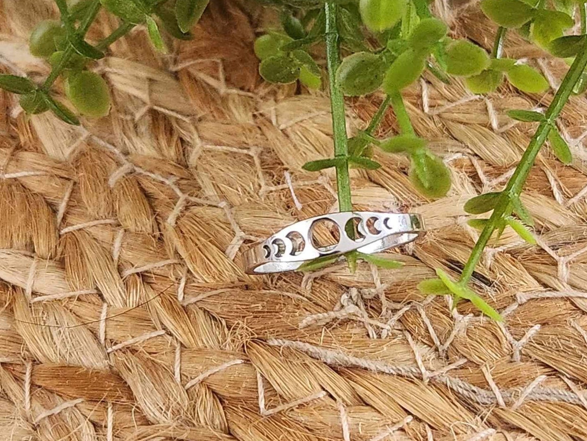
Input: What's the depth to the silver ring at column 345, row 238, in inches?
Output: 4.7 in
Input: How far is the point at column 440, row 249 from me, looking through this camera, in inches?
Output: 5.1 in
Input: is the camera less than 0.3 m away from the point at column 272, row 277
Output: yes
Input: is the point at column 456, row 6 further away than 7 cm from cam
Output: yes
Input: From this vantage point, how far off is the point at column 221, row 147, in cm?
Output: 13.6 cm
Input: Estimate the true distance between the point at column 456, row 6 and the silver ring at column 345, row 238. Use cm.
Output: 4.4 cm
